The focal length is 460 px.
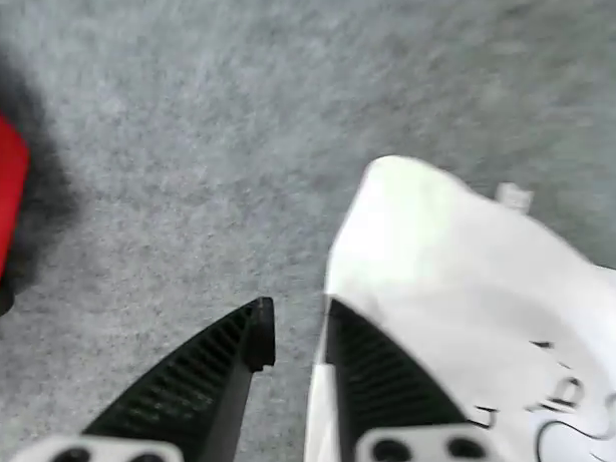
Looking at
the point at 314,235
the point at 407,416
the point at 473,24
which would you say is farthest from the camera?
the point at 314,235

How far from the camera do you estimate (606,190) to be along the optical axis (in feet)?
0.605

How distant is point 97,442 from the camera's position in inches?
2.85

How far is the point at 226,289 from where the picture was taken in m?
0.196

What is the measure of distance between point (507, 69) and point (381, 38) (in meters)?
0.047

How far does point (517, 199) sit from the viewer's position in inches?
7.21

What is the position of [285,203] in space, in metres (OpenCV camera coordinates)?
(-0.009, -0.011, 0.182)

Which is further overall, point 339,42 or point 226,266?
point 226,266

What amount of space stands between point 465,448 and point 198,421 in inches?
1.78

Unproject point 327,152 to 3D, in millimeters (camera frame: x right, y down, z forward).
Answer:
(7, -30, 174)

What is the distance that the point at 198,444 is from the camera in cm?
7.6

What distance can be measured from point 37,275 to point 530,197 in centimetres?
20.4

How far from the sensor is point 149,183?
17.6cm

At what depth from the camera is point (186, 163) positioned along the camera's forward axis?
174mm

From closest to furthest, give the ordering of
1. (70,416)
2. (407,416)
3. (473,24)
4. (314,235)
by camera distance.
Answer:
(407,416) < (473,24) < (314,235) < (70,416)

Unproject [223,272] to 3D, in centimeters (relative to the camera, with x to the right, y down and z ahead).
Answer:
(-3.6, 1.7, 19.3)

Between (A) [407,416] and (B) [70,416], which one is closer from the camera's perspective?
(A) [407,416]

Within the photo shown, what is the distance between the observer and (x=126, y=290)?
194 millimetres

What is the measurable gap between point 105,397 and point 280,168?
14.0cm

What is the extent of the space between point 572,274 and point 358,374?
124mm

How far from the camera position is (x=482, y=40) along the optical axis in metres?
0.161

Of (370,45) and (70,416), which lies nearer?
(370,45)
